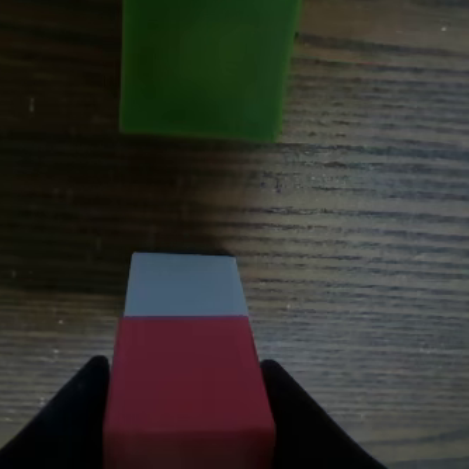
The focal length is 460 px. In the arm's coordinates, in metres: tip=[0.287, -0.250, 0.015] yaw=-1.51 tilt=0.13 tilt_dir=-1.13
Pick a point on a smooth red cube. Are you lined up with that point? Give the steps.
Smooth red cube: pixel (188, 371)
Where the gripper would land: (178, 312)
Gap right in the image ≈ 0.001 m
Gap up in the image ≈ 0.018 m, ignoring height (the point only appears below the landing spot because of the viewpoint)
Image right, in the arm's axes = (cos(yaw), sin(yaw)) = (cos(-1.51), sin(-1.51)) = (0.061, -0.998)
Image up, in the arm's axes = (-sin(yaw), cos(yaw)) = (0.998, 0.061)
Move = gap right × image right + gap up × image up = 0.001 × (0.061, -0.998) + 0.018 × (0.998, 0.061) = (0.018, 0.000) m
New position = tip + move = (0.287, -0.250) + (0.018, 0.000) = (0.305, -0.250) m
Length of the move = √(0.018² + 0.000²) = 0.018 m
Lined up (within 0.02 m)? 0.018 < 0.02, so yes
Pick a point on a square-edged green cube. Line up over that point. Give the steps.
Square-edged green cube: pixel (207, 48)
Where the gripper would land: (178, 312)
Gap right in the image ≈ 0.004 m
Gap up in the image ≈ 0.068 m
Image right, in the arm's axes = (cos(yaw), sin(yaw)) = (cos(-1.51), sin(-1.51)) = (0.061, -0.998)
Image up, in the arm's axes = (-sin(yaw), cos(yaw)) = (0.998, 0.061)
Move = gap right × image right + gap up × image up = 0.004 × (0.061, -0.998) + 0.068 × (0.998, 0.061) = (0.068, 0.000) m
New position = tip + move = (0.287, -0.250) + (0.068, 0.000) = (0.355, -0.250) m
Length of the move = √(0.068² + 0.000²) = 0.068 m
Lined up already (within 0.02 m)? 0.068 ≥ 0.02, so no
